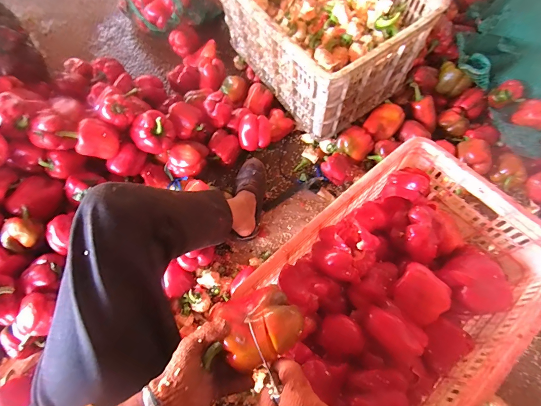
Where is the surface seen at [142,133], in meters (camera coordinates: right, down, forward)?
(-0.320, -0.173, 0.764)

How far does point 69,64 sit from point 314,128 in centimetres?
84.9

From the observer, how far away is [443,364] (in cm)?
52.9

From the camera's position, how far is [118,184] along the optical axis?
436 millimetres

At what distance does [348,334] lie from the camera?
0.542 meters

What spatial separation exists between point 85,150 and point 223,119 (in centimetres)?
36.0

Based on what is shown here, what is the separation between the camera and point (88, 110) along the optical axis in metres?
0.902

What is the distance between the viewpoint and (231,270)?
0.799m

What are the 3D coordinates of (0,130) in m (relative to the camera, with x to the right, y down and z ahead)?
(-0.603, -0.162, 0.679)

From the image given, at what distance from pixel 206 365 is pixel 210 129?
2.094 feet

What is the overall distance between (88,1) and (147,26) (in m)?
0.342

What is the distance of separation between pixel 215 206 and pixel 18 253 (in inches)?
18.02

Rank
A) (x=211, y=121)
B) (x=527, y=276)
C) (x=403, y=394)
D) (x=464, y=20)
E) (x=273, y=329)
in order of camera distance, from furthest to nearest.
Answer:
(x=464, y=20) → (x=211, y=121) → (x=527, y=276) → (x=403, y=394) → (x=273, y=329)

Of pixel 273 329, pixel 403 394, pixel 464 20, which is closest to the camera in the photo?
pixel 273 329

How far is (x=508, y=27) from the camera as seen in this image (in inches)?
37.00

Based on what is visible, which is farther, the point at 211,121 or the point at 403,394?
the point at 211,121

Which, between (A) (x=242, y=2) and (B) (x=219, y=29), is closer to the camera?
(A) (x=242, y=2)

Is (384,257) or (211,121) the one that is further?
(211,121)

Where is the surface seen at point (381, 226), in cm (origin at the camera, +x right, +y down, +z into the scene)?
(22.4, 4.7, 61.6)

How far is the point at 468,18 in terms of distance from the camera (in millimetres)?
1011

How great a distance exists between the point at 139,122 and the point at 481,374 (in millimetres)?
849

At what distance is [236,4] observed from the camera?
2.659 ft

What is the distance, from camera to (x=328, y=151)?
0.916 metres
